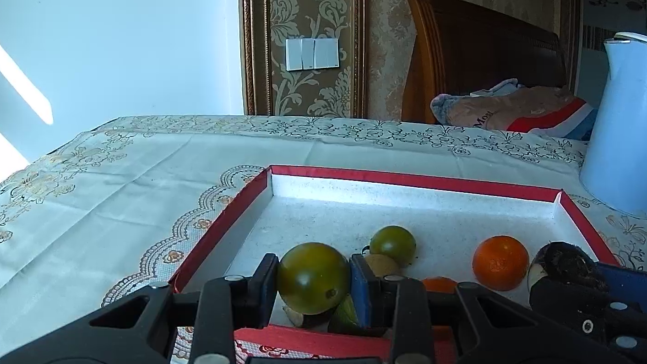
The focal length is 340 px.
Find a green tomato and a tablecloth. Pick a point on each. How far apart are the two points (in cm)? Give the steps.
Green tomato: at (314, 277), depth ≈ 13.7 cm
Tablecloth: at (88, 187), depth ≈ 38.0 cm
Offset in the image plane ≈ 29.6 cm
Depth offset = 38.0 − 13.7 = 24.3 cm
Total distance = √(offset in the image plane² + depth offset²) = √(29.6² + 24.3²) = 38.3 cm
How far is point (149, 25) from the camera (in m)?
0.733
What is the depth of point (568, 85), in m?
2.415
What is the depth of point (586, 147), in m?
0.534
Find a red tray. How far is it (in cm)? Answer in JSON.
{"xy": [412, 178], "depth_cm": 32.6}
